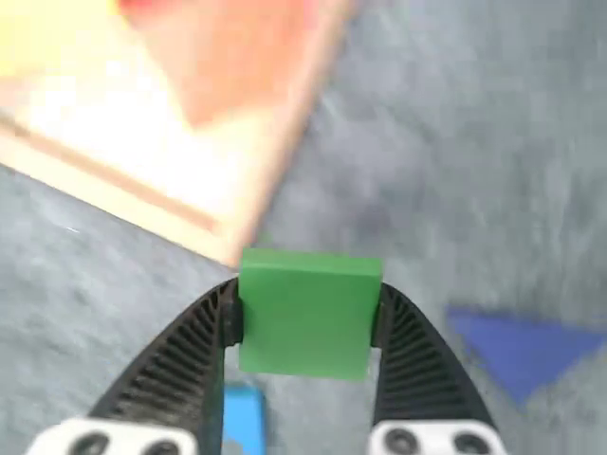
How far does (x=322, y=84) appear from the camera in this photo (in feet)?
0.504

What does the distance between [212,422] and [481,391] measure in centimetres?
14.2

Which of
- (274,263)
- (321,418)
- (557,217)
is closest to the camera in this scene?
(274,263)

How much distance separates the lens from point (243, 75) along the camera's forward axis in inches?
5.75

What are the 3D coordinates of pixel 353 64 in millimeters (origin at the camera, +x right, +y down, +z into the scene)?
(19, -56, 153)

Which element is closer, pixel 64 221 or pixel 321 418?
pixel 64 221

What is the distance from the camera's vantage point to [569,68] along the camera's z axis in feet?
0.501

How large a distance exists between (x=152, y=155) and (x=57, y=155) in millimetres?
33

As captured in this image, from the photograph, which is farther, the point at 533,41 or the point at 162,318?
the point at 162,318

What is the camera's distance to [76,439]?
71 mm

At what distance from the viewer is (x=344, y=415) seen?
18.7 centimetres

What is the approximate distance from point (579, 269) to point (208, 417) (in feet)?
0.518

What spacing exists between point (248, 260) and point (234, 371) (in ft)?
0.279

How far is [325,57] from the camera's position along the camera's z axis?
14.6 cm

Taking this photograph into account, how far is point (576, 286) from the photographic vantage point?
0.173 metres

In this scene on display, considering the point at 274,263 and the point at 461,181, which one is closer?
the point at 274,263

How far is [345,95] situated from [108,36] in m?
0.084

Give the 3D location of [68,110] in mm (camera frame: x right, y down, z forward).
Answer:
(-83, -40, 156)

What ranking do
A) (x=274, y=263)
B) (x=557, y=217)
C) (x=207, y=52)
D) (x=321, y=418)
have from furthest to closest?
(x=321, y=418)
(x=557, y=217)
(x=207, y=52)
(x=274, y=263)

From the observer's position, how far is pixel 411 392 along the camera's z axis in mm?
87

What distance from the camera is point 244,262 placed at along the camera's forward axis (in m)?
0.115

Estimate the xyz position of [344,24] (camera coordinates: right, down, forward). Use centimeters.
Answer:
(1.6, -6.8, 14.9)

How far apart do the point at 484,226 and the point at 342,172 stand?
59 millimetres
